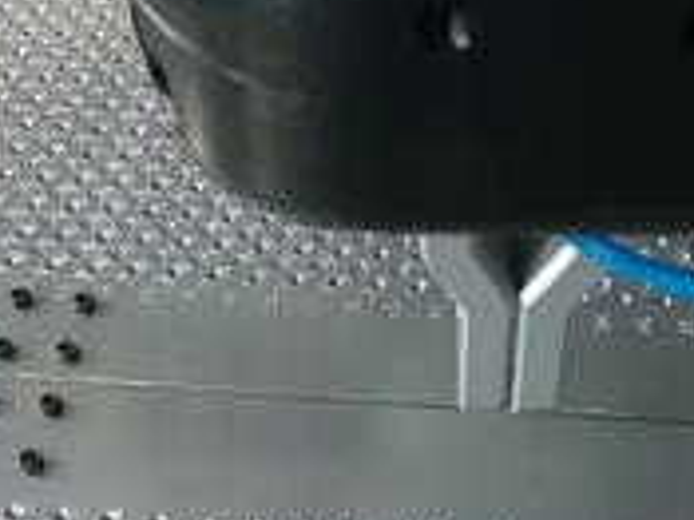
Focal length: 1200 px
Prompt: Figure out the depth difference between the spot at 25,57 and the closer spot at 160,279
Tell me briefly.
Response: by 12.2 cm

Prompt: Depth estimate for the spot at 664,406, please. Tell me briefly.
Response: The depth is 53.3 cm.

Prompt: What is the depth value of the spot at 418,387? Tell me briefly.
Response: Depth: 54.4 cm.

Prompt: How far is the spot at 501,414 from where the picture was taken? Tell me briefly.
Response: About 53.1 cm.

